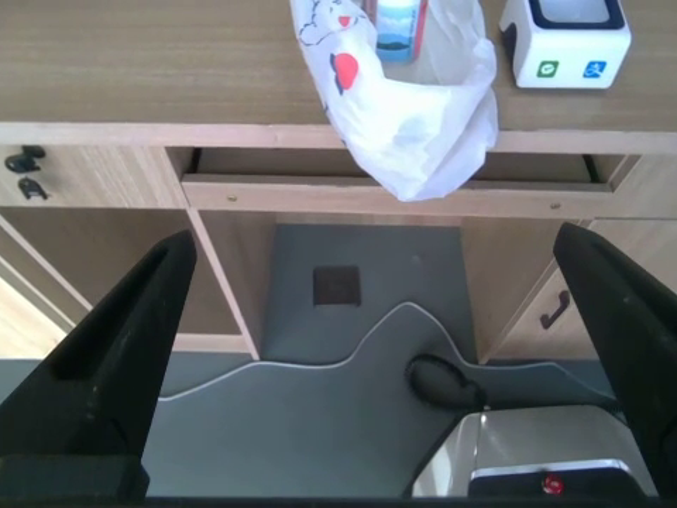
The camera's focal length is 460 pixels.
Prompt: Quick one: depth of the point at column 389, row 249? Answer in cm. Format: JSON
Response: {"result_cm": 118.8}

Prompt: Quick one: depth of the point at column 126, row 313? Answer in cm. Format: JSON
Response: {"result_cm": 9.8}

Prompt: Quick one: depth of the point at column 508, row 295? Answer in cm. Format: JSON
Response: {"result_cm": 85.4}

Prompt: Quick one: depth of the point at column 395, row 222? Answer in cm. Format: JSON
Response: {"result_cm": 122.7}

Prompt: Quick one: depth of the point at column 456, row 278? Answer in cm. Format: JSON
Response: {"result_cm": 114.3}

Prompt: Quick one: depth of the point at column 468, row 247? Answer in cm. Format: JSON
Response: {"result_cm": 113.5}

